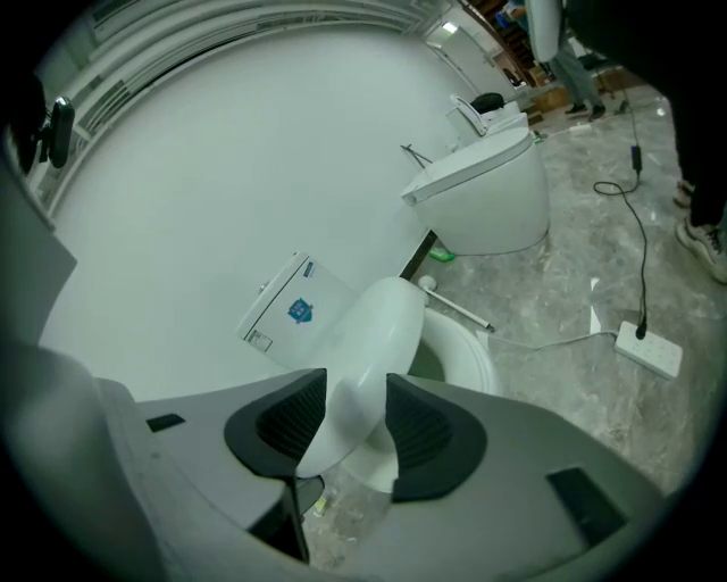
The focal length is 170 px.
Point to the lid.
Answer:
(369,337)

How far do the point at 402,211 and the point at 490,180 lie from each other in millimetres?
714

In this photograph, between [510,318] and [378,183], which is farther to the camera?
[378,183]

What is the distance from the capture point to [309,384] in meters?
0.077

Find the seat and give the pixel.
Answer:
[465,359]

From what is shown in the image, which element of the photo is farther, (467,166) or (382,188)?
(382,188)

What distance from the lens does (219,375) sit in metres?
0.731

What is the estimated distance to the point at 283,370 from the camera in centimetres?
86.6

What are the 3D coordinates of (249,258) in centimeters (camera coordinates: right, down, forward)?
(-56.2, -16.1, 79.1)

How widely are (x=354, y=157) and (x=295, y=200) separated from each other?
523mm

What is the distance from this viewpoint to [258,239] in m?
0.803

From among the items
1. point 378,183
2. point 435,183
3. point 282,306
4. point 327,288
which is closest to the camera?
point 282,306

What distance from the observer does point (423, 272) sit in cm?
116.0

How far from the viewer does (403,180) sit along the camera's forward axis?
3.796ft

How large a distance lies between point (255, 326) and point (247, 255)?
20.11 inches

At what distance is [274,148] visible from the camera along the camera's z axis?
2.565 feet

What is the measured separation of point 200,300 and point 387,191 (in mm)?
1320

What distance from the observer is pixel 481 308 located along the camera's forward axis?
26.27 inches

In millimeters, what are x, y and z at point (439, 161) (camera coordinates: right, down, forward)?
(480, -768, 840)
